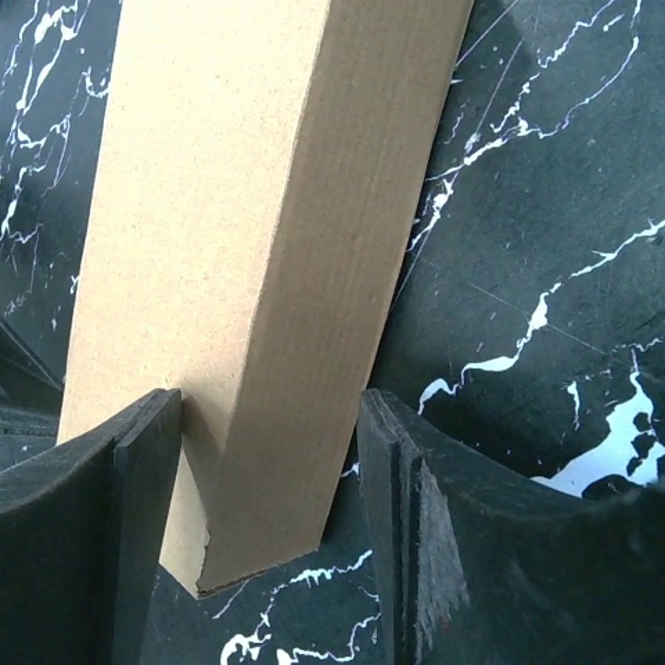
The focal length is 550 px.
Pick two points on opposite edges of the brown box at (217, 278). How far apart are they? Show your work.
Actual size ~ 10.3 cm
Edge pixels: (83, 257), (387, 305)
Size in the image = sqrt((387 - 83)**2 + (305 - 257)**2) = 308 px
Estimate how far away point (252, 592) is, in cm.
20.9
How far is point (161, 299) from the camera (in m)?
0.156
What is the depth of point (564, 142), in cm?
13.5
